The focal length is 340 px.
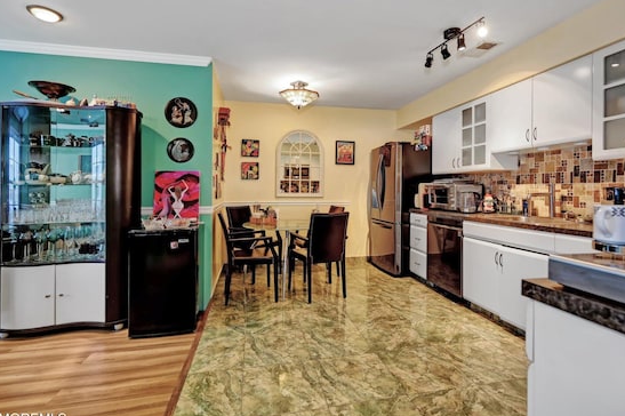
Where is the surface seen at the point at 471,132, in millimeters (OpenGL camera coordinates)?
(1796, 862, -3843)

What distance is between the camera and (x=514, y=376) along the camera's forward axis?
2.23 m

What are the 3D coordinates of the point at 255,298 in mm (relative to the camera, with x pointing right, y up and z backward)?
(-617, -978, -3766)

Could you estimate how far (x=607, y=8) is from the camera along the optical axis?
7.59 ft

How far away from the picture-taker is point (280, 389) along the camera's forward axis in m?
2.12

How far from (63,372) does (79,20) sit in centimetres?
257

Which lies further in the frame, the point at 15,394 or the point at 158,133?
the point at 158,133

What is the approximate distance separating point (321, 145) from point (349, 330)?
3.32 metres

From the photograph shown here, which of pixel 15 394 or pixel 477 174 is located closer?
pixel 15 394

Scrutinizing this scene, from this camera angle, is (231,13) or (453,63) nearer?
(231,13)

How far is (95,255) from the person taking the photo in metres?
3.02

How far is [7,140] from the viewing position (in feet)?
9.32

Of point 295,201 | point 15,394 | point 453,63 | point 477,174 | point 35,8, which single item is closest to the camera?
point 15,394

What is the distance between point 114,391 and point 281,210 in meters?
3.54

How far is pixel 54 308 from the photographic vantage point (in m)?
2.91

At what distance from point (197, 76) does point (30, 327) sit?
2615 millimetres

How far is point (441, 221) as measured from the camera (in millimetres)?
3860

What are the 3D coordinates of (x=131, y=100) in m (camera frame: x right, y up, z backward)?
(-1.72, 1.03, -3.28)

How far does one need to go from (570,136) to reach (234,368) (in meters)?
3.04

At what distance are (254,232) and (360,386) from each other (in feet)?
6.75

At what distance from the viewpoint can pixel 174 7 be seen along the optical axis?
2.49 m

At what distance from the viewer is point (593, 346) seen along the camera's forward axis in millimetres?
734

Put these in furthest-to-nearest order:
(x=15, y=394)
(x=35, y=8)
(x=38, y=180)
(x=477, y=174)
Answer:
(x=477, y=174), (x=38, y=180), (x=35, y=8), (x=15, y=394)
